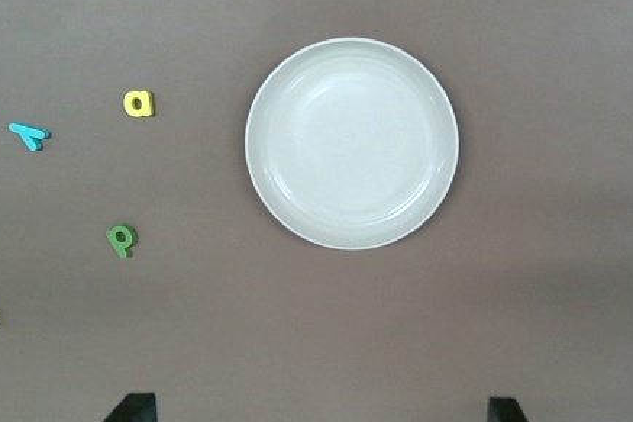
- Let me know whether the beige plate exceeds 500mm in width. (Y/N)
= N
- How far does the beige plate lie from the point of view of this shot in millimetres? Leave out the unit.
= 541
